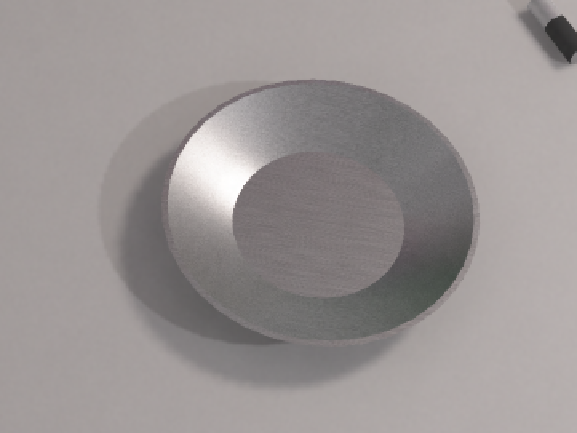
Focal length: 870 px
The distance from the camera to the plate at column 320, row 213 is 46.2 cm.
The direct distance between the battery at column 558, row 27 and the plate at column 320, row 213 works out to 20.1 cm.
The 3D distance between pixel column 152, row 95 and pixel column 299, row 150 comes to 9.3 cm.
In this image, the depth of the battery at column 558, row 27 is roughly 53.4 cm.
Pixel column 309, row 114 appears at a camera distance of 48.5 cm.
